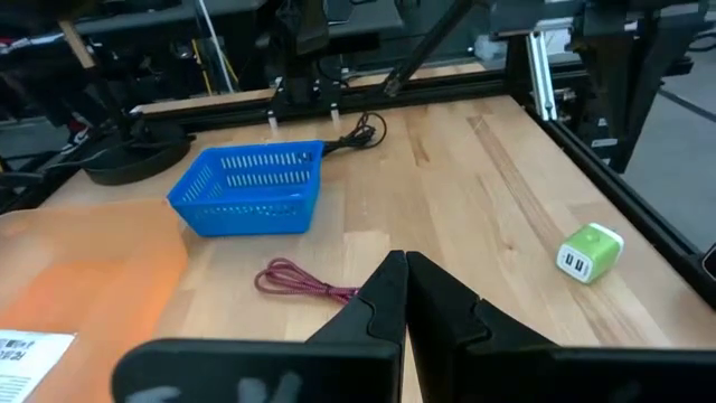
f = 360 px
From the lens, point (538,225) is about 36.3 cm away.
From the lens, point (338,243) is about 37.3 cm away.
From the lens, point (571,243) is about 30.0 cm away.
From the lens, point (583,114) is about 63.0 cm away.
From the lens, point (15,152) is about 281.3 cm away.
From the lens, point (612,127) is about 26.0 cm away.
